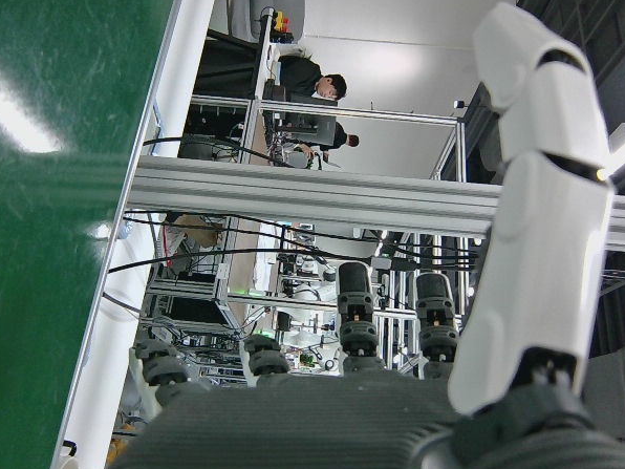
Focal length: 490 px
Question: In terms of distance to the camera, which is greater: the spot at pixel 541,286 or the spot at pixel 112,45?
1) the spot at pixel 541,286
2) the spot at pixel 112,45
Answer: 2) the spot at pixel 112,45

Question: Quick one: depth of the spot at pixel 0,77?
1) 3.3 inches
2) 9.1 inches
3) 5.5 inches
Answer: 2) 9.1 inches

Question: What distance is there between the spot at pixel 0,77 and the spot at pixel 502,414?
1) 17.8 inches
2) 10.0 inches
Answer: 2) 10.0 inches

Question: Please estimate how far the spot at pixel 546,324 lies from the spot at pixel 332,224.
1) 11.5 inches
2) 6.7 inches
3) 19.9 inches
Answer: 3) 19.9 inches

Question: Judging from the image, how far is the spot at pixel 112,45 from the spot at pixel 541,286?
1) 47.6 inches
2) 25.8 inches
3) 14.0 inches
Answer: 3) 14.0 inches

Question: Range to the spot at pixel 546,324?
1) 3.7 inches
2) 2.1 inches
Answer: 1) 3.7 inches

Question: Distance of the spot at pixel 550,239 from the lens?
1) 1.1 inches
2) 2.1 inches
3) 3.8 inches
4) 0.6 inches
Answer: 3) 3.8 inches

Question: How far off is the spot at pixel 332,224 from whoever took this picture?
1) 39.2 inches
2) 23.5 inches
3) 8.5 inches
4) 14.1 inches
Answer: 2) 23.5 inches

